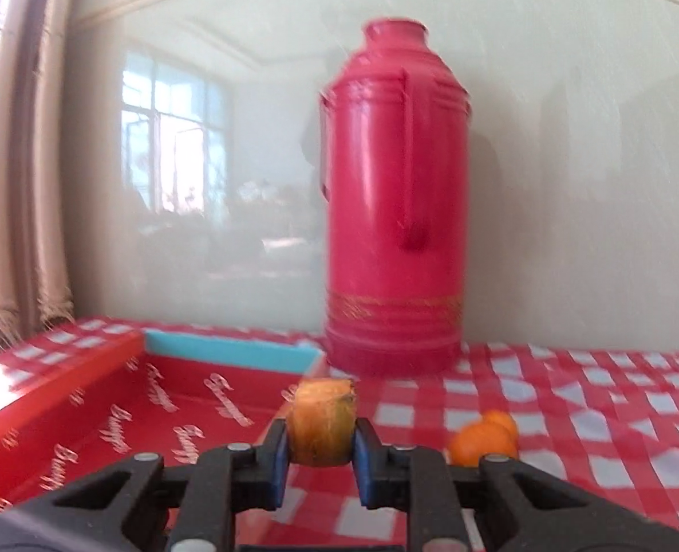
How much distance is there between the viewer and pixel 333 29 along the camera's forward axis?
1.684 ft

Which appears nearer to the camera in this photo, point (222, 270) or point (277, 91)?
point (277, 91)

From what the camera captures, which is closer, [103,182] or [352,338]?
[352,338]

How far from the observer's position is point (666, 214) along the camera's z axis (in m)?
0.45

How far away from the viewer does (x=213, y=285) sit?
0.60 meters

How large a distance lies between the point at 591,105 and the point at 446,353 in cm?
38.2

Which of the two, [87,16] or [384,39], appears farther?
[87,16]

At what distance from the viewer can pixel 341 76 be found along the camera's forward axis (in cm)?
39.1

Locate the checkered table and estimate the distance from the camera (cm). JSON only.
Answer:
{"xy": [618, 426], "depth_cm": 28.0}

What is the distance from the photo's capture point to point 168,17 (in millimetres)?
557

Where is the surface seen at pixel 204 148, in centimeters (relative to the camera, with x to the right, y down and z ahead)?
(-19.1, -18.8, 57.6)

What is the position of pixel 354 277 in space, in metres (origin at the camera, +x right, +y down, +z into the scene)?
(0.014, 0.002, 0.409)

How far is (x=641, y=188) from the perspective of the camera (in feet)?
1.49

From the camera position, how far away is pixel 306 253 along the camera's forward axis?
0.57 metres

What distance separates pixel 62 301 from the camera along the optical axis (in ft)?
1.98

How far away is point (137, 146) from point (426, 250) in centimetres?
48.5

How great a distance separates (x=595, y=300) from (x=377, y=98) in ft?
1.24

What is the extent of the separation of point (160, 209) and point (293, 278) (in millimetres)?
238
